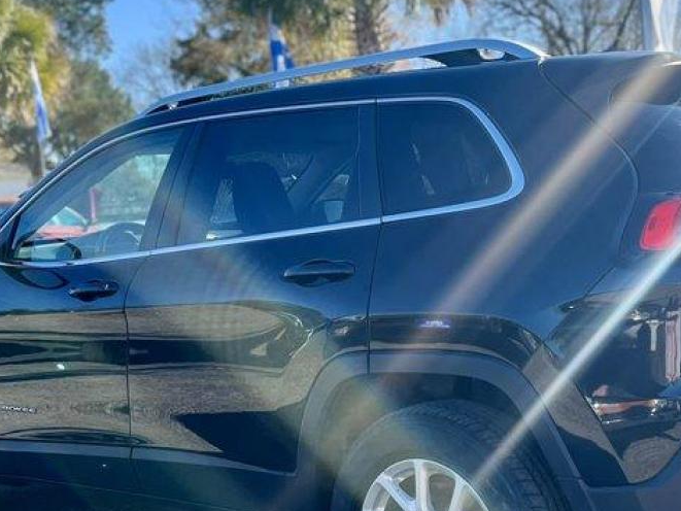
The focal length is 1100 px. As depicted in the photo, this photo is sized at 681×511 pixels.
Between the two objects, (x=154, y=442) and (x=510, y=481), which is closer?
(x=510, y=481)

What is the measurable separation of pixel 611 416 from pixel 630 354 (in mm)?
179

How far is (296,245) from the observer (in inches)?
145

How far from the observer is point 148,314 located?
410 centimetres

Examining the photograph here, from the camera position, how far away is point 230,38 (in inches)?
1435

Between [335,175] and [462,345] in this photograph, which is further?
[335,175]

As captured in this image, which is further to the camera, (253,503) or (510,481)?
(253,503)

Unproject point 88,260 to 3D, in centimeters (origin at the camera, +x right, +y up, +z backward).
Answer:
(-100, -2, -447)

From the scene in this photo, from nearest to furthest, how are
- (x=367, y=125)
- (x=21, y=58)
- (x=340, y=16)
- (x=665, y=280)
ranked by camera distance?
(x=665, y=280)
(x=367, y=125)
(x=340, y=16)
(x=21, y=58)

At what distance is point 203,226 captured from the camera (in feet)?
13.4

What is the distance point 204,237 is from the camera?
405 centimetres

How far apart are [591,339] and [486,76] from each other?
0.98 meters

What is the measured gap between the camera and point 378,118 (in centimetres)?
371

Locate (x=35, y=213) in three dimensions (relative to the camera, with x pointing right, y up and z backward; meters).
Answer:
(-1.30, 0.18, -4.80)

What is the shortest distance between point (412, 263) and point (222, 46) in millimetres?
34864

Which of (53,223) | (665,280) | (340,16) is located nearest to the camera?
(665,280)

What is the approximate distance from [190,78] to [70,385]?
116 ft

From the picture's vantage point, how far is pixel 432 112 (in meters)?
3.57

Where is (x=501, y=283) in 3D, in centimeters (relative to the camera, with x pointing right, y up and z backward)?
(46, -8, -313)

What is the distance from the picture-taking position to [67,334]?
444cm

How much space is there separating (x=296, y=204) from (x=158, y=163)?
964 mm

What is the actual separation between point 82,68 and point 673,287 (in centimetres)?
5306

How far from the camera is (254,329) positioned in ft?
12.2
